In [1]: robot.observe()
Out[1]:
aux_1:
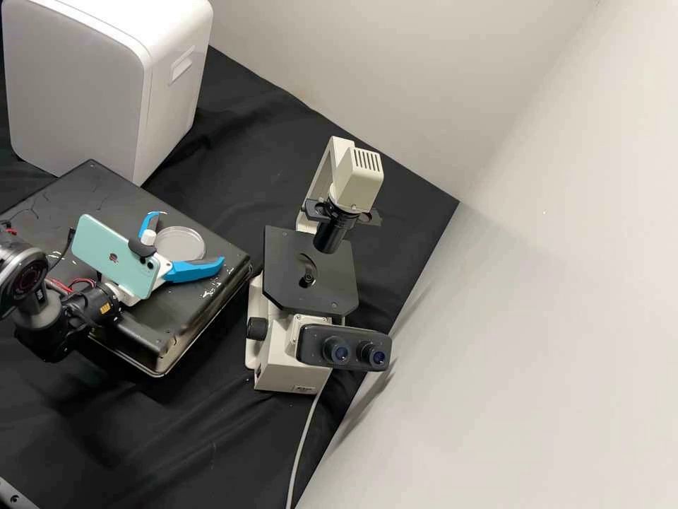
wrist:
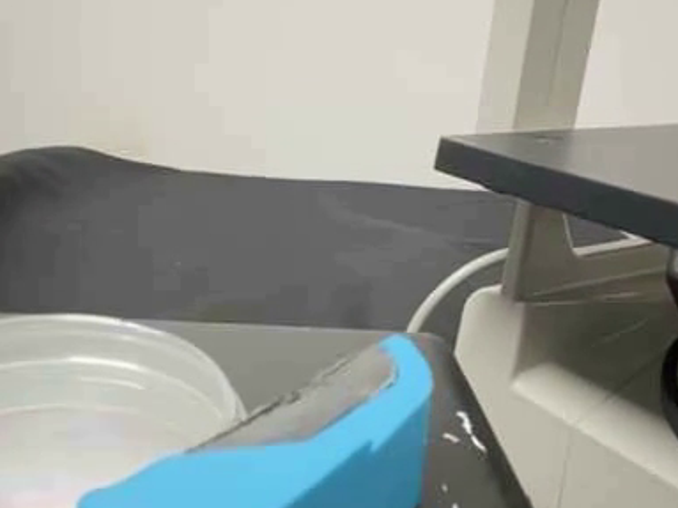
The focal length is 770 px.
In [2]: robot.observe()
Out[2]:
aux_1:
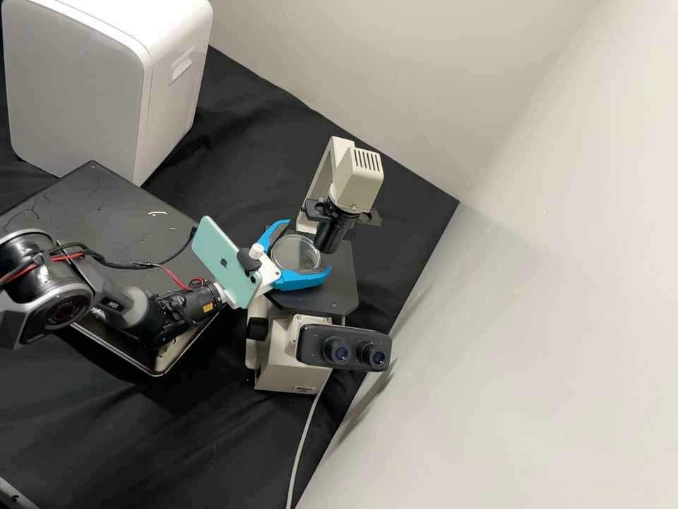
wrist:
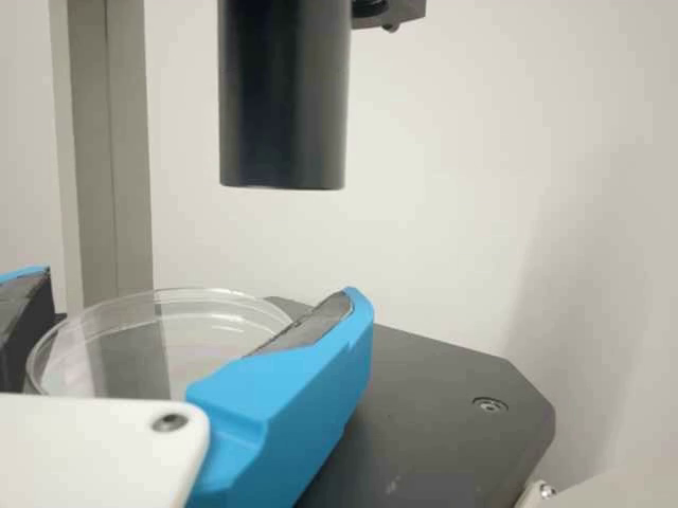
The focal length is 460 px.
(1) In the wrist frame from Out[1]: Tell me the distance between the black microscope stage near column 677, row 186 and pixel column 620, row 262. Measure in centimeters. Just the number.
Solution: 12.5
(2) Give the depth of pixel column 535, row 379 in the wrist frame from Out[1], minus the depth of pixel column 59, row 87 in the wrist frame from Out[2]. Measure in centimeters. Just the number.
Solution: 7.3
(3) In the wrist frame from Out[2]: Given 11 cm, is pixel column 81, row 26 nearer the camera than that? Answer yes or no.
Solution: No.
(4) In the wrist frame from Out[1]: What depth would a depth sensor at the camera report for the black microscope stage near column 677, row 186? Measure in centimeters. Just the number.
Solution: 22.3
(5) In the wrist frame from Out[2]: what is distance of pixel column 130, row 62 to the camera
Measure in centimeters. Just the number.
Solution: 25.9
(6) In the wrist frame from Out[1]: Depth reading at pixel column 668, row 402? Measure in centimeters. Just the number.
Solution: 27.3
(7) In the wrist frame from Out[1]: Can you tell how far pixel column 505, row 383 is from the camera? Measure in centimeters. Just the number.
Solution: 32.4
